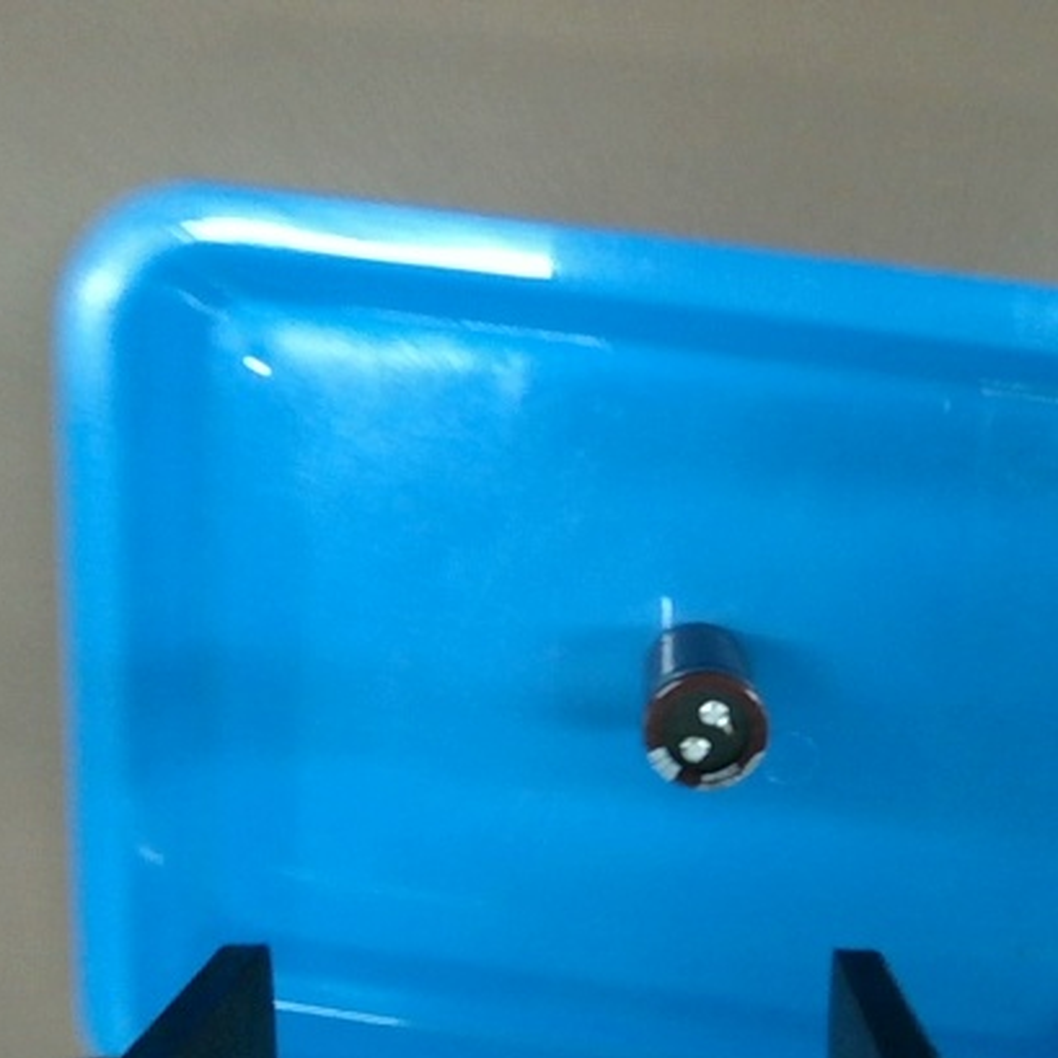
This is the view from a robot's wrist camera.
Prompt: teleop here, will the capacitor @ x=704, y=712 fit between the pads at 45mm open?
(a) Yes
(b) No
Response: a

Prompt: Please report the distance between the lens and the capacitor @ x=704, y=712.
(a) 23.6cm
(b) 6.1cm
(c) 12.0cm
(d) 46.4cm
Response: a

